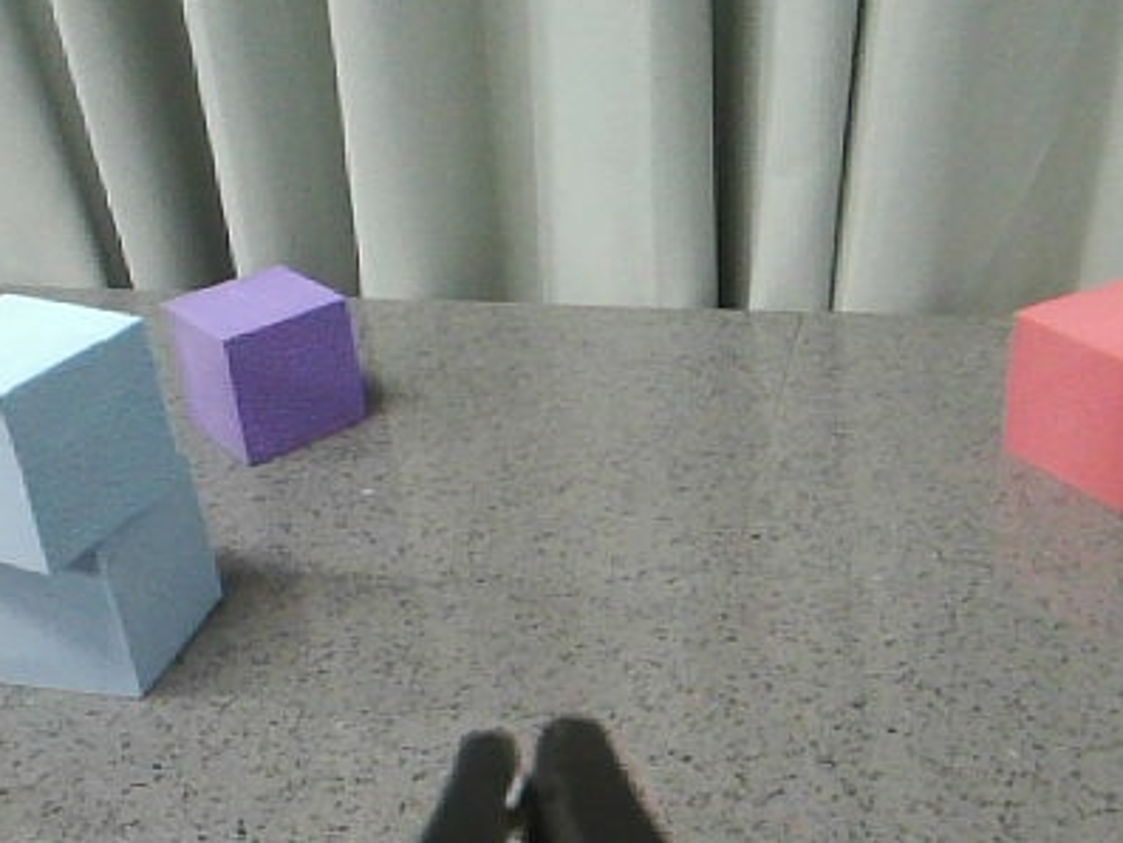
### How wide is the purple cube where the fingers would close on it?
8.2 cm

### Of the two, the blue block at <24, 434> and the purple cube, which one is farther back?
The purple cube

